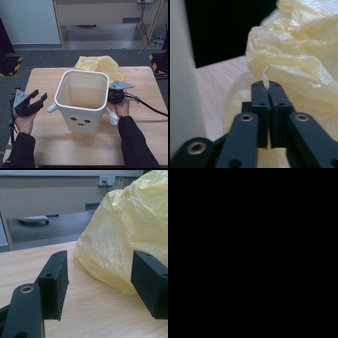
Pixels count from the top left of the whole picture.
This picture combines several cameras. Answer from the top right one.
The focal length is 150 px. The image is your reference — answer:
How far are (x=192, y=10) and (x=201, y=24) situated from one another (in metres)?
0.12

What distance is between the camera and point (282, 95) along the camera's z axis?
9.6 centimetres

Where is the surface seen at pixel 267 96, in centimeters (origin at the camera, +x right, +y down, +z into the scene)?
(0.9, 0.8, 9.6)

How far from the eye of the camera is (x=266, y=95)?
0.323ft

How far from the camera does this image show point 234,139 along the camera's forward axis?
5.9cm

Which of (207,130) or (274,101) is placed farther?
(207,130)

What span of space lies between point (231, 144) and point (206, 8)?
1.39 metres

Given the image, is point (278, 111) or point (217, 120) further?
point (217, 120)

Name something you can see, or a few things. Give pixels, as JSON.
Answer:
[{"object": "yellow plastic bag", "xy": [327, 70]}]

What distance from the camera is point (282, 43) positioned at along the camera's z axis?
17.5 centimetres

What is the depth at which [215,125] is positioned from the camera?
0.29 metres

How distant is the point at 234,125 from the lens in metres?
0.07

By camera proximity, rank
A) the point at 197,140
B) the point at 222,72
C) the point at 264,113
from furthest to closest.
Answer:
the point at 222,72, the point at 264,113, the point at 197,140

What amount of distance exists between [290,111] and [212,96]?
1.041 feet

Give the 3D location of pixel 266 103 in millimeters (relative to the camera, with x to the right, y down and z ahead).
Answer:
(7, 11, 86)

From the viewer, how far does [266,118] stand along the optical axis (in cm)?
8.3

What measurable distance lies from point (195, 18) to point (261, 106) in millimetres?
1338

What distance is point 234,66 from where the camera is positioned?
0.52 metres
